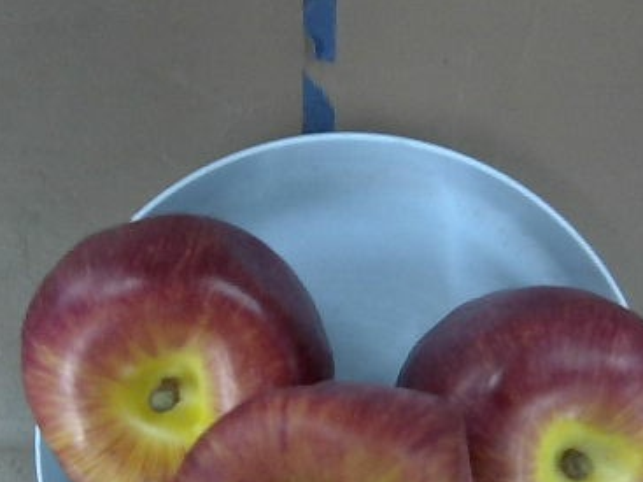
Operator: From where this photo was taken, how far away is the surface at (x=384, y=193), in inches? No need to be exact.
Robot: about 9 inches
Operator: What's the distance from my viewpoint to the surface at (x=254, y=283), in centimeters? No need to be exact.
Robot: about 19 centimeters
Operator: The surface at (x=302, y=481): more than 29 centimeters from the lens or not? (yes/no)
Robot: no
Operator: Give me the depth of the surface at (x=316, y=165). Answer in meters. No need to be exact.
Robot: about 0.24 meters
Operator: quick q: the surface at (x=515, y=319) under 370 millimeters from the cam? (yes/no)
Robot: yes
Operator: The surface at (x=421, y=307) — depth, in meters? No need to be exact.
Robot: about 0.25 meters
